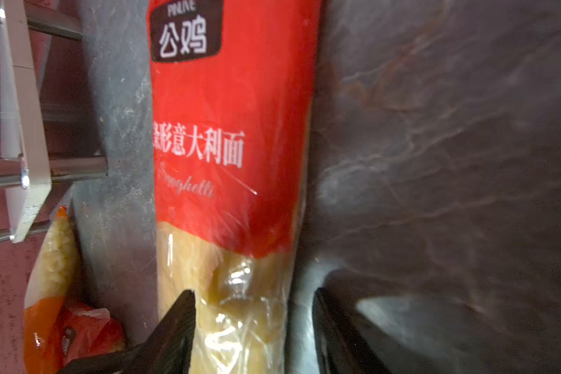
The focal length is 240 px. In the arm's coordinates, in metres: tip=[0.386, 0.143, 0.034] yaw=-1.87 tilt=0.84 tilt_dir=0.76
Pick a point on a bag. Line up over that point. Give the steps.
Bag: pixel (232, 19)
Spot straight below the gripper: (247, 304)
Error right in the picture ≈ 0.000 m
Error up in the picture ≈ 0.098 m
Picture right, in the arm's axes = (cos(yaw), sin(yaw)) = (cos(-1.87), sin(-1.87)) = (-0.295, -0.956)
Picture up, in the arm's axes = (-sin(yaw), cos(yaw)) = (0.956, -0.295)
Move = error right × picture right + error up × picture up = 0.000 × (-0.295, -0.956) + 0.098 × (0.956, -0.295) = (0.094, -0.029) m
New position = tip + move = (0.386, 0.143) + (0.094, -0.029) = (0.480, 0.114) m
Distance to move = √(0.094² + (-0.029)²) = 0.098 m
Lined up already (within 0.02 m)? 0.098 ≥ 0.02, so no
